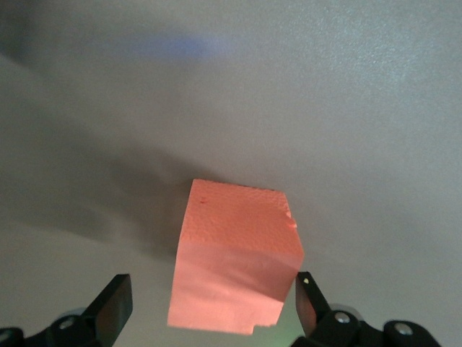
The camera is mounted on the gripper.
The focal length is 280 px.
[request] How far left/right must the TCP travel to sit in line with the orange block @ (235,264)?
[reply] right by 12 mm
